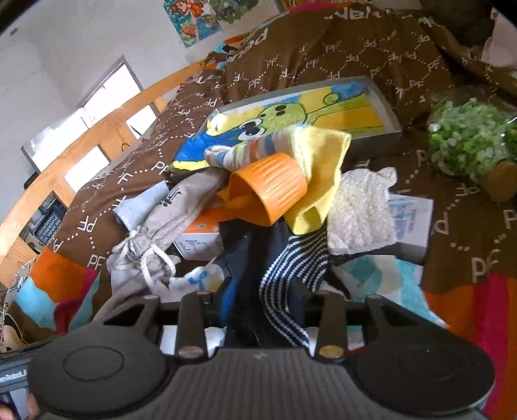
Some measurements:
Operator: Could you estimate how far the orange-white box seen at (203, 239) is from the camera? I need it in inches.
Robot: Approximately 9.0 inches.
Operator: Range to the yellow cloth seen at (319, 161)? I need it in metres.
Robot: Approximately 0.167 metres.
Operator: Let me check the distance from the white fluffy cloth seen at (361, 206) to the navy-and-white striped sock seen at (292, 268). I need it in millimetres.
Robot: Approximately 75 millimetres.
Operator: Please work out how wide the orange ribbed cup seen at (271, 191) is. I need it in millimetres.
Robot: Approximately 43 millimetres.
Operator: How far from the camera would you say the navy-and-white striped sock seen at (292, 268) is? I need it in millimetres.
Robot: Approximately 161 millimetres.
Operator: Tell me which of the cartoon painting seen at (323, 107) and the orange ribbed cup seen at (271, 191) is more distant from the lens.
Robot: The cartoon painting.
